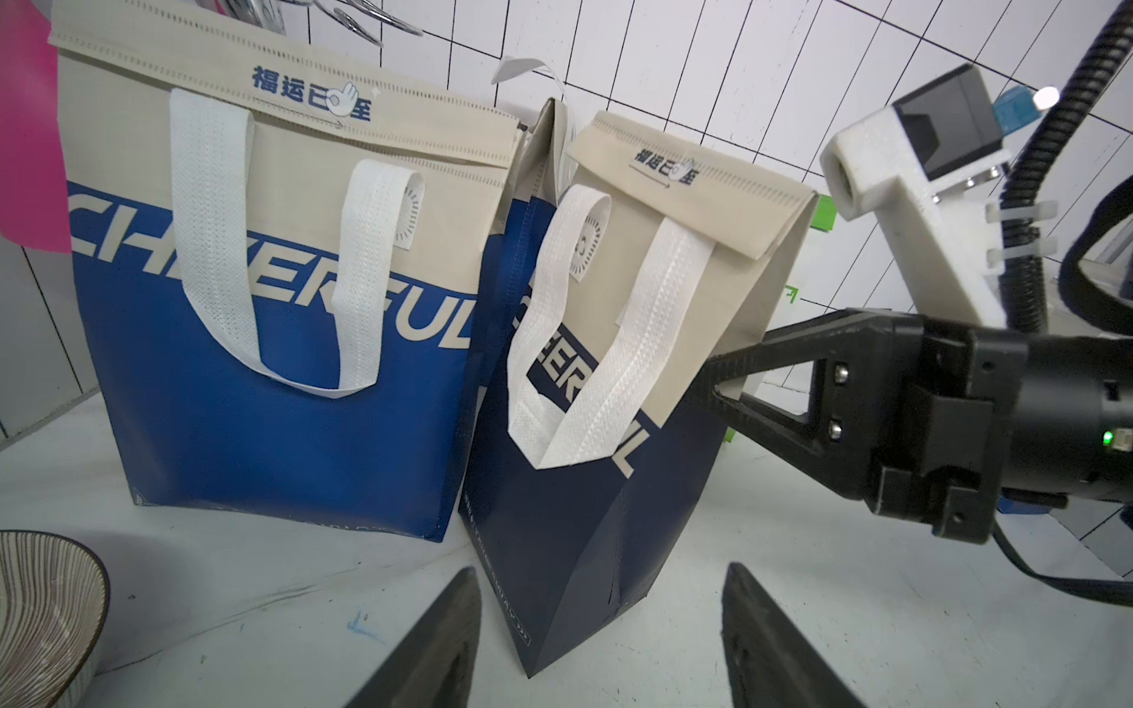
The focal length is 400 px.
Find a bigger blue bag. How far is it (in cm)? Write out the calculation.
Pixel: (246, 399)
Endpoints: (235, 510), (293, 41)
Span in the image = √((293 − 235)² + (510 − 41)²) = 473 px
True span ≈ 22.4 cm
Distance = focal length × true span ÷ span in the image = 400 × 22.4 ÷ 473 = 18.9 cm
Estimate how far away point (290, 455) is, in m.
0.208
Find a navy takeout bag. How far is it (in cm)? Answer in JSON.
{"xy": [583, 491], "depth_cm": 18.6}
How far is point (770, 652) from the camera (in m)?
0.067
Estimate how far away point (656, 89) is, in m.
0.480
